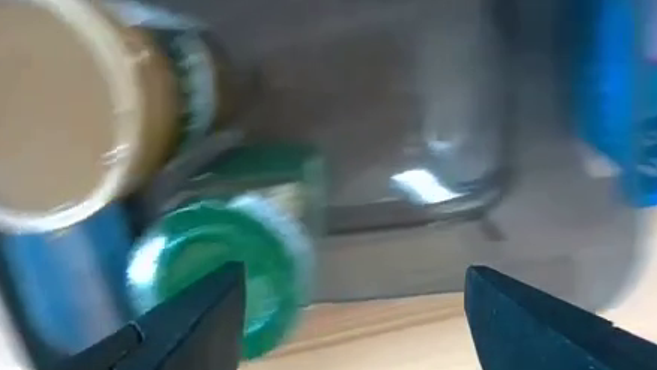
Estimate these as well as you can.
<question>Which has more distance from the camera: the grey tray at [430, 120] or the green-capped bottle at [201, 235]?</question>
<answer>the grey tray</answer>
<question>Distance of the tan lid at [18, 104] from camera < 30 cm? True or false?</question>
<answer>true</answer>
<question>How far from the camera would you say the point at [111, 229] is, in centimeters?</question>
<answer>23.9 cm</answer>
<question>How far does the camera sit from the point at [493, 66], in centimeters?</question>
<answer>21.6 cm</answer>
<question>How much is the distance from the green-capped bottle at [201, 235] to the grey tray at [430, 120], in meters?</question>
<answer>0.136 m</answer>
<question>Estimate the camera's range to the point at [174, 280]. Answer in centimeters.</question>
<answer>12.0 cm</answer>
